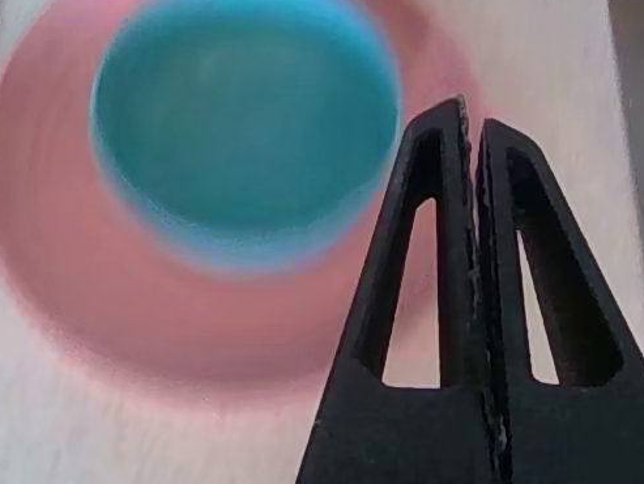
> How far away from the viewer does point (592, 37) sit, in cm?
Approx. 40.6 centimeters
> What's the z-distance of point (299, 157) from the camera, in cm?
Approx. 37.1 centimeters
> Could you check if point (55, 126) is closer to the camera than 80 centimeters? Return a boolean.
True
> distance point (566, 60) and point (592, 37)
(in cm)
Approx. 2.0 centimeters
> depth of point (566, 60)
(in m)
Approx. 0.402 meters
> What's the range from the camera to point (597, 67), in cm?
Approx. 40.2 centimeters
